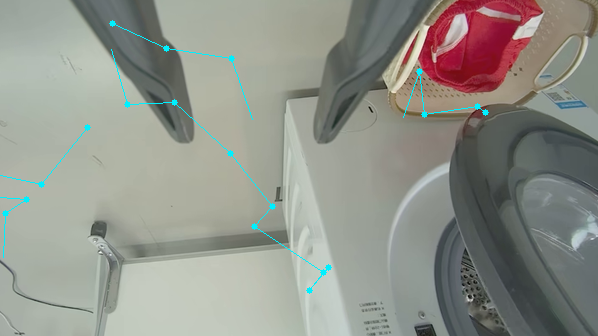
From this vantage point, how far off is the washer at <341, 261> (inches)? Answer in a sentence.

I'd estimate 15.7 inches.

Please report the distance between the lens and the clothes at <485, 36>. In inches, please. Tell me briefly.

Depth: 18.1 inches.

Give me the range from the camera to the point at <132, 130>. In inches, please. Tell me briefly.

24.6 inches, roughly.

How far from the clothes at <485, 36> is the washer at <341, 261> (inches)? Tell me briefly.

Somewhere around 14.8 inches.

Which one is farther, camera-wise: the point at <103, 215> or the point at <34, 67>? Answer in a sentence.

The point at <103, 215> sits farther back.

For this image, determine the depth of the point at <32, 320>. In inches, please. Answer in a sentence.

It's about 56.8 inches away.

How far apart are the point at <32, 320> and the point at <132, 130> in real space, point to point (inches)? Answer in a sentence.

It comes to 61.9 inches.

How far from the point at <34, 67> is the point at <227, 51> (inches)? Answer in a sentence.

They're about 12.9 inches apart.

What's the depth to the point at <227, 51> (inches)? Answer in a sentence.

The depth is 20.7 inches.

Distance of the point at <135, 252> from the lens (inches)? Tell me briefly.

Around 41.7 inches.

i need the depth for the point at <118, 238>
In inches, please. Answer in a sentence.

I'd say 37.9 inches.

